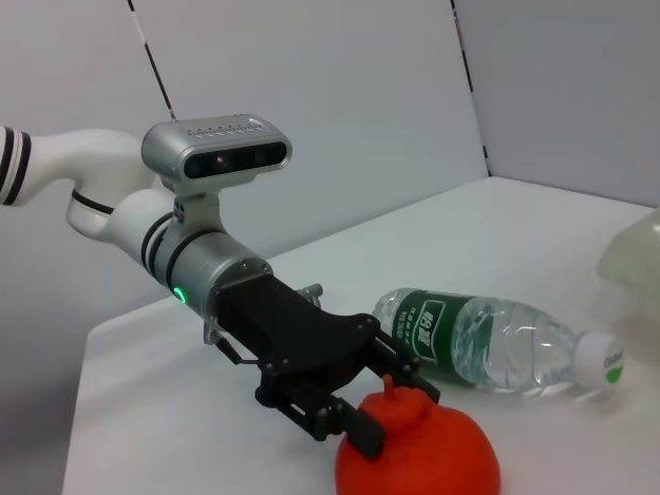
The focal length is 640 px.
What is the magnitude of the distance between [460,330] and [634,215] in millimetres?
322

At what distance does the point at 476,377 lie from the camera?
1.369 feet

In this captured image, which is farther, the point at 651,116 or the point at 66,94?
the point at 66,94

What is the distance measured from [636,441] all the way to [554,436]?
0.141ft

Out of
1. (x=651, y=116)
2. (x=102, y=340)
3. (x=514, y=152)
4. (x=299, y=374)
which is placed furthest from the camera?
(x=514, y=152)

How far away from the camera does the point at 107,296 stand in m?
0.828

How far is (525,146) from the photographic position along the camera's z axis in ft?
2.694

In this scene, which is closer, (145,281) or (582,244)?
(582,244)

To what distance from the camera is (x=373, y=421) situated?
31.7 centimetres

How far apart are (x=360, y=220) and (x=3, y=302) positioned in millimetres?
466

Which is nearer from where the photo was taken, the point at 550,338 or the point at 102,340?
the point at 550,338

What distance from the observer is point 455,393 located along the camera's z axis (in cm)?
44.0

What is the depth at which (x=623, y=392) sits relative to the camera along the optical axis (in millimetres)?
391

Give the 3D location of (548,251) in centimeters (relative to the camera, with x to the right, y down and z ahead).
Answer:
(21.2, 0.4, 61.9)

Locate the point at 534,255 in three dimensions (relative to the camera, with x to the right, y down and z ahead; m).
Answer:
(0.198, 0.008, 0.617)

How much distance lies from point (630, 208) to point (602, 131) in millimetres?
87

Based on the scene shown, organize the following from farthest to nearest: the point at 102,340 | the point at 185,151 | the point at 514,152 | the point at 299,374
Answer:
the point at 514,152 → the point at 102,340 → the point at 185,151 → the point at 299,374

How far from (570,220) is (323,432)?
1.498 ft

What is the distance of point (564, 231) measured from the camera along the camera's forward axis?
65.3 centimetres

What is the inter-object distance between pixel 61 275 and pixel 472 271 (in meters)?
0.507

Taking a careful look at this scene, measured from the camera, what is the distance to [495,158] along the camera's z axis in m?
0.902

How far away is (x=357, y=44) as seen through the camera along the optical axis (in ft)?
2.745

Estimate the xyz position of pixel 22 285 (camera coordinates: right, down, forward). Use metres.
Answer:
(-0.376, 0.047, 0.795)
